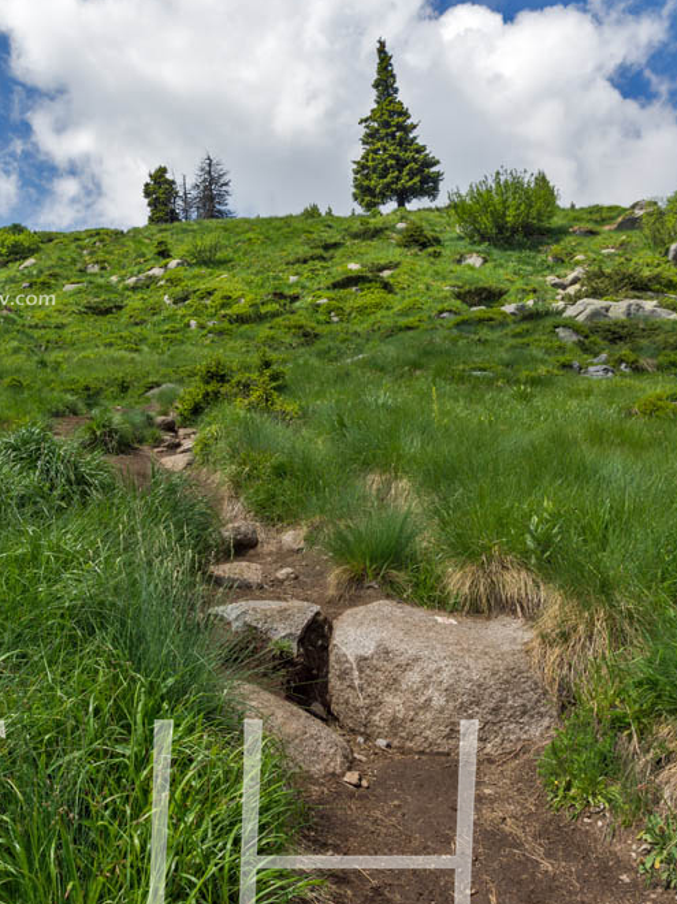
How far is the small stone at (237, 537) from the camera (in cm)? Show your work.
Endpoints: (221, 539), (259, 539)
Real span ≈ 35.4 cm
Span in pixels = 259 - 221 = 38 px
Focal length ≈ 640 px
Distance from the camera = focal length × real span / span in pixels = 640 × 35.4 / 38 = 596.2 cm
